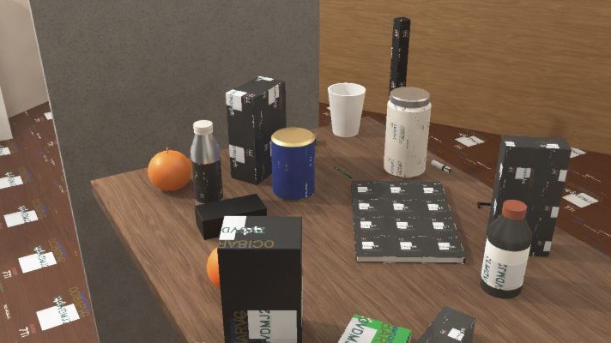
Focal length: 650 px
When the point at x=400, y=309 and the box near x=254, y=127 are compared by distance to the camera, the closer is the point at x=400, y=309.
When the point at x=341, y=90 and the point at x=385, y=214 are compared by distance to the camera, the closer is the point at x=385, y=214.
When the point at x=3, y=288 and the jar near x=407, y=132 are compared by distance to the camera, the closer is the jar near x=407, y=132.
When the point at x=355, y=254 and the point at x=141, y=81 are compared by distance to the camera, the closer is the point at x=355, y=254.
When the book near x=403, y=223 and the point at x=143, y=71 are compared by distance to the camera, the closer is the book near x=403, y=223.
